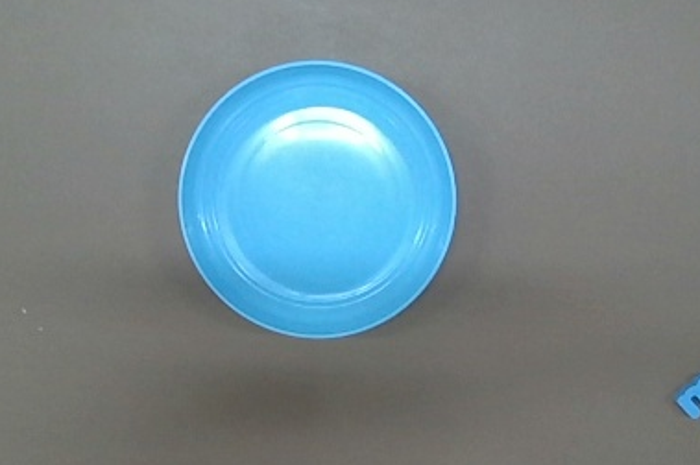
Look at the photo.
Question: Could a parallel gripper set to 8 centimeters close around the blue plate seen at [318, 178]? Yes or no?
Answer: No

